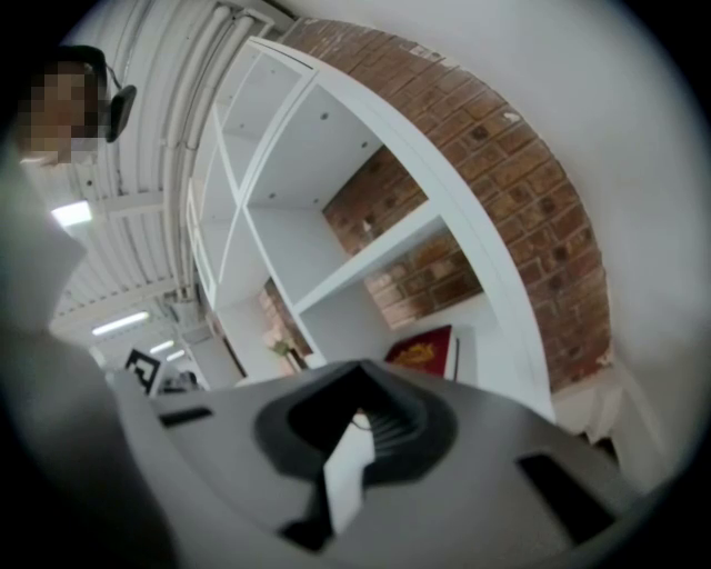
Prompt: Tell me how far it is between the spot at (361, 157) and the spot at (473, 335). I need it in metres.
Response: About 0.476 metres.

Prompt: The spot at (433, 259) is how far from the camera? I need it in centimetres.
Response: Estimated at 42.8 centimetres.

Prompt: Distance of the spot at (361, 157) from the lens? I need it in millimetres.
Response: Maybe 342 millimetres.

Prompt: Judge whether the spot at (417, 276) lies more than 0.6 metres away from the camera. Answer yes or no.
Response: no

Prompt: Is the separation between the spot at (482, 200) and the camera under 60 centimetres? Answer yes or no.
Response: yes

